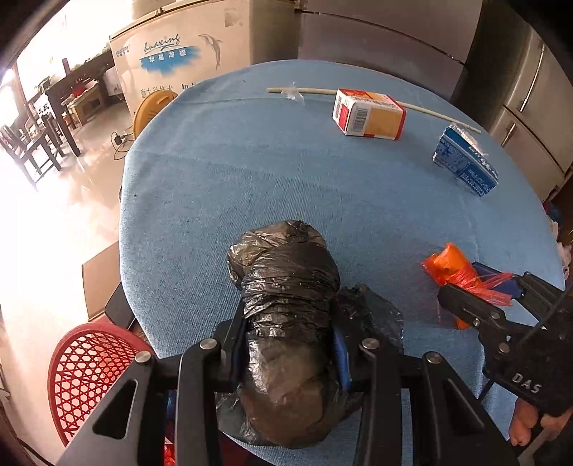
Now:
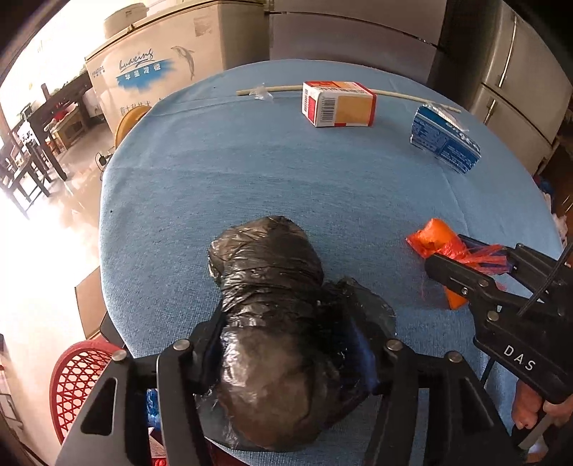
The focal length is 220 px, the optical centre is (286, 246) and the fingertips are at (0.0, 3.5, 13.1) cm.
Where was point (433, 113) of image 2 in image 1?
[457, 135]
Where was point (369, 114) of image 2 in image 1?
[397, 129]
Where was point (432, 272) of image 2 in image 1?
[445, 301]
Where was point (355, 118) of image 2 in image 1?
[384, 130]
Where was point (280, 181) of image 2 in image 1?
[307, 185]
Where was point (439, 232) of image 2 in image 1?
[454, 259]
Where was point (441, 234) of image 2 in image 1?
[455, 261]
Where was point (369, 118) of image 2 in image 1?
[397, 133]
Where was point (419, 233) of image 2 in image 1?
[435, 257]
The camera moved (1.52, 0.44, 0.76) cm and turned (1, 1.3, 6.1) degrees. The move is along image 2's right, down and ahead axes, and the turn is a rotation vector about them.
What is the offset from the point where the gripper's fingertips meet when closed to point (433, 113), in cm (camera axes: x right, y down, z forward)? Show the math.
Match in image 1: (457, 135)
Lens distortion: too large to triangulate
Depth by eye ≈ 17.9 cm
Right of the camera ≈ 17.2 cm
Down from the camera ≈ -15.6 cm
Offset = (right, down, depth) − fingertips = (17.2, -15.6, 17.9) − (0.0, 3.5, 13.1) = (17.2, -19.1, 4.8) cm
Would closing now pinch that exact spot? no
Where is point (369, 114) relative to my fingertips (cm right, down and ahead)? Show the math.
Match in image 1: (397, 129)
Lens distortion: too large to triangulate
Depth by eye ≈ 22.5 cm
Right of the camera ≈ 10.4 cm
Down from the camera ≈ -16.5 cm
Offset = (right, down, depth) − fingertips = (10.4, -16.5, 22.5) − (0.0, 3.5, 13.1) = (10.4, -20.0, 9.4) cm
Would closing now pinch that exact spot? no
